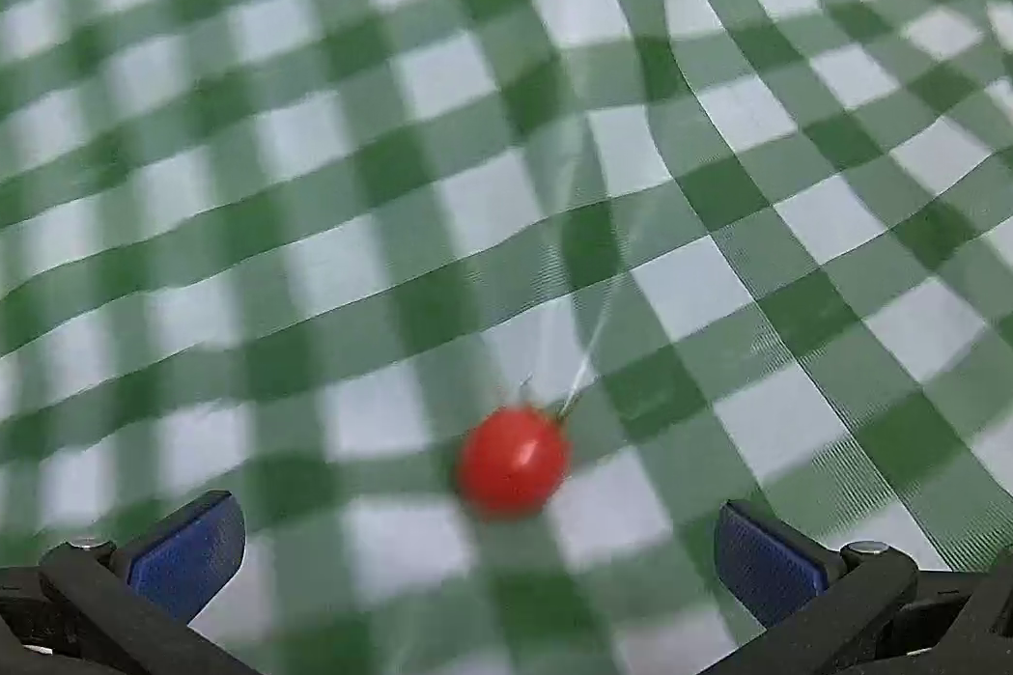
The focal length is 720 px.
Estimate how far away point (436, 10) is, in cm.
28.4
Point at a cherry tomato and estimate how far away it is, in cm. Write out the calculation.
Position in the image: (512, 466)
Edge pixels: (459, 460), (569, 460)
Size in the image = 569 - 459 = 110 px
Physical size ≈ 3.2 cm
Distance from the camera = focal length · physical size / size in the image = 720 · 3.2 / 110 = 20.9 cm
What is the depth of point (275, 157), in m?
0.274
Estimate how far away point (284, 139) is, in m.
0.276
